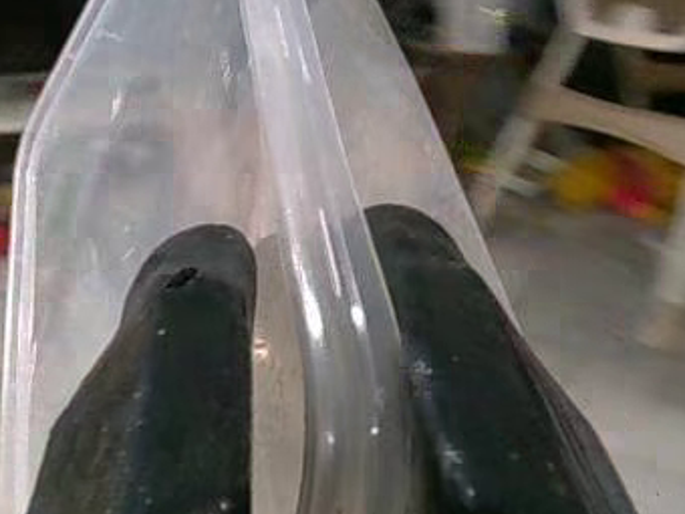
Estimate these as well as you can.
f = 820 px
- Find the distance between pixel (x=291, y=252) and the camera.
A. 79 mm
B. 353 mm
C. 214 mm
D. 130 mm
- A.
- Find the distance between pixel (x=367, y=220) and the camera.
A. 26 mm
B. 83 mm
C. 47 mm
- B.
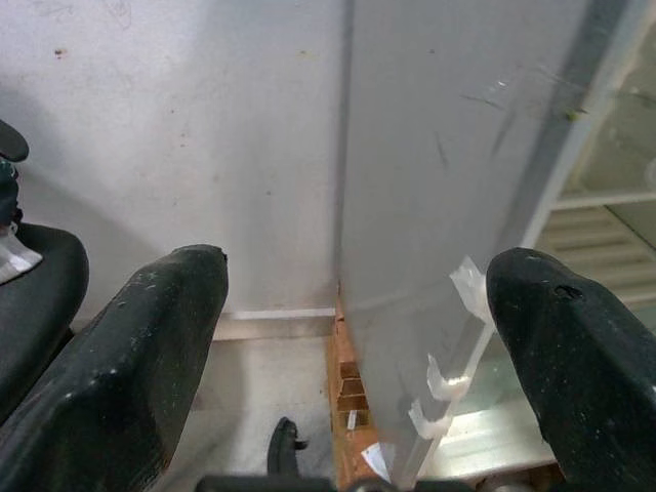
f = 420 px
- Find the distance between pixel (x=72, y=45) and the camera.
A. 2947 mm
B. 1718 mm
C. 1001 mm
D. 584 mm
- D.
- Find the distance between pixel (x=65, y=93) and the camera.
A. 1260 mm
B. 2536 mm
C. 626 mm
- C.
